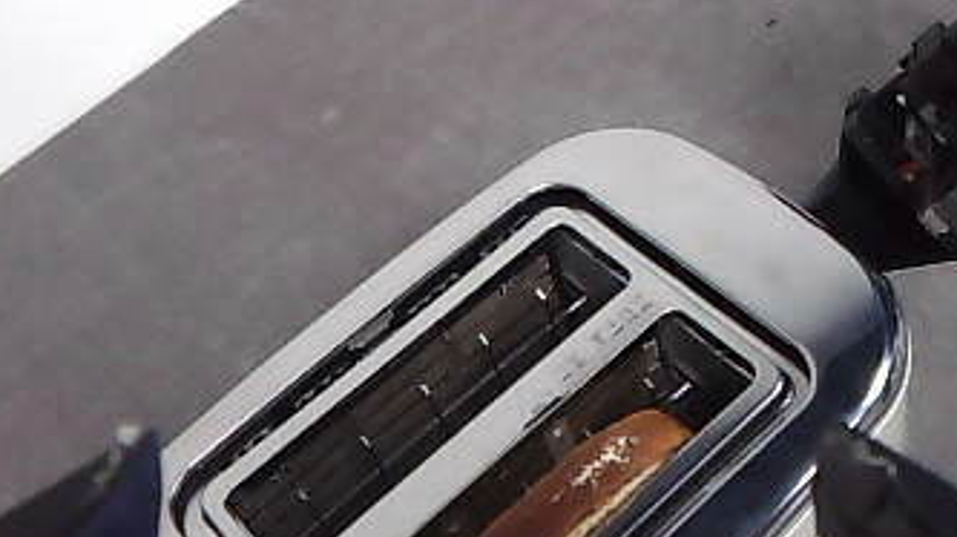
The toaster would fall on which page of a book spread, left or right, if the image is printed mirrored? left
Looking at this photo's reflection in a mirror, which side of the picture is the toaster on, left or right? left
